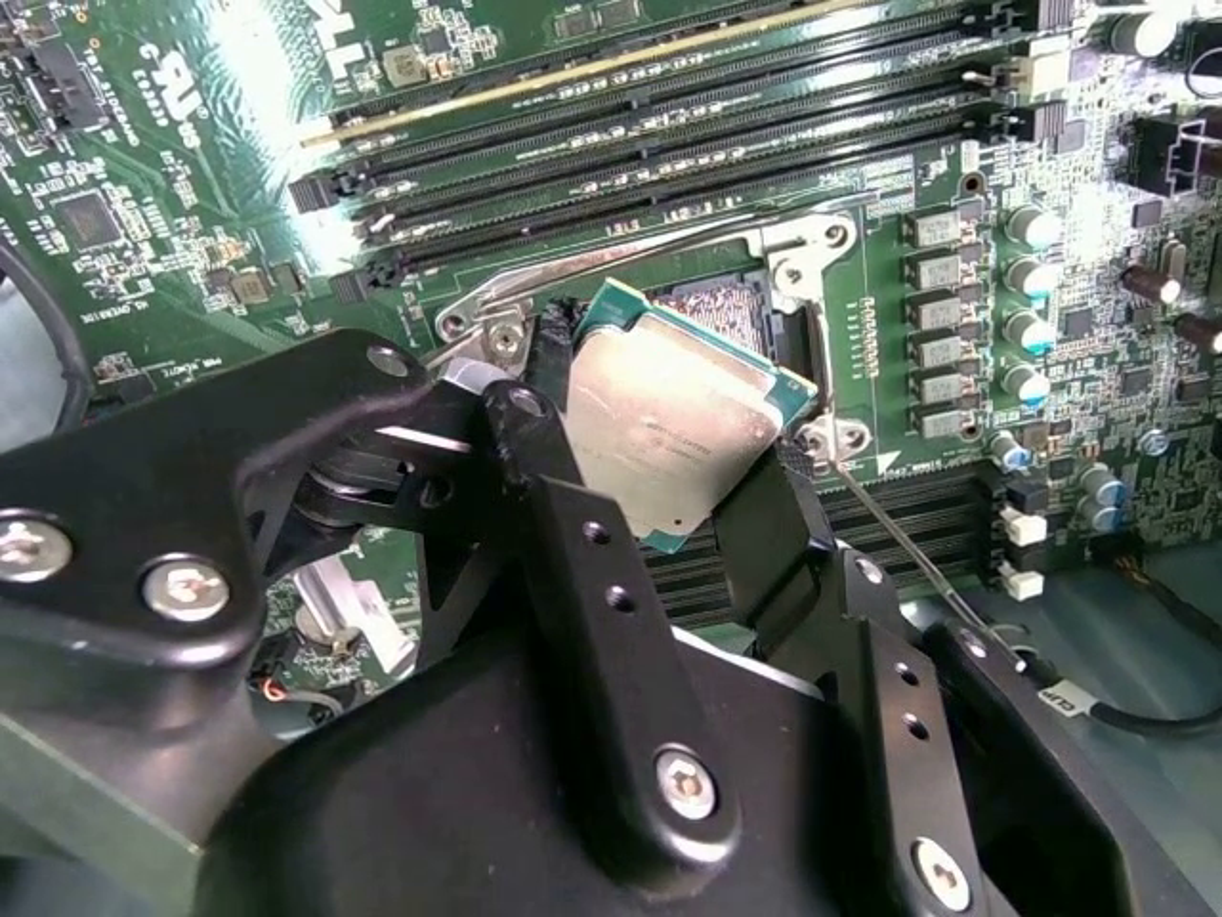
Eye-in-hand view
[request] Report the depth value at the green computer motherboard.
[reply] 175 mm
